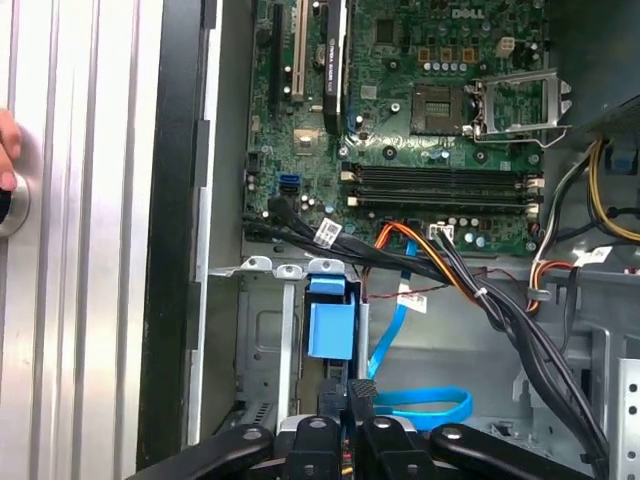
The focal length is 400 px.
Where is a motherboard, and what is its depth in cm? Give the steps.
Pixel: (370, 122)
Opposite edges: (250, 119), (519, 128)
Size in the image = √((519 - 250)² + (128 - 119)²) = 269 px
Actual size ≈ 21.8 cm
Depth = focal length · actual size / size in the image = 400 · 21.8 / 269 = 32.4 cm
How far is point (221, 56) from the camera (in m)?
0.19
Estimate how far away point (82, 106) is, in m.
0.37
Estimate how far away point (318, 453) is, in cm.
9.7
